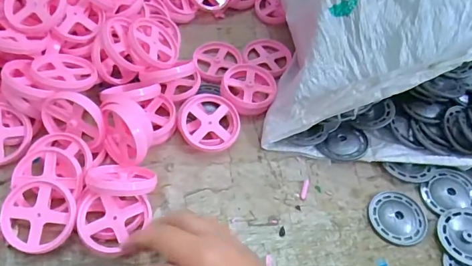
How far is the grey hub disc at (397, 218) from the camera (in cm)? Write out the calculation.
Opposite edges: (368, 218), (426, 218)
Actual size: about 5.8 cm
Size in the image = 426 - 368 = 58 px
Focal length: about 400 px
Distance from the camera = focal length * actual size / size in the image = 400 * 5.8 / 58 = 40.0 cm
